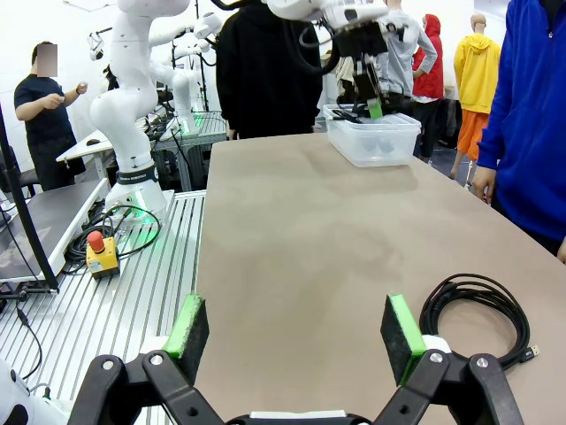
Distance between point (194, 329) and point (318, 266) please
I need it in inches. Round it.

14 in.

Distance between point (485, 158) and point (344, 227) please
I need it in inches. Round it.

23 in.

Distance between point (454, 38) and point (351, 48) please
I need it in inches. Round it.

155 in.

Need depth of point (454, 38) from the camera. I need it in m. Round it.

3.18 m.

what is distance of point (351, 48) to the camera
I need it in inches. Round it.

19 in.

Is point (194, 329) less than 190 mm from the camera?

Yep.

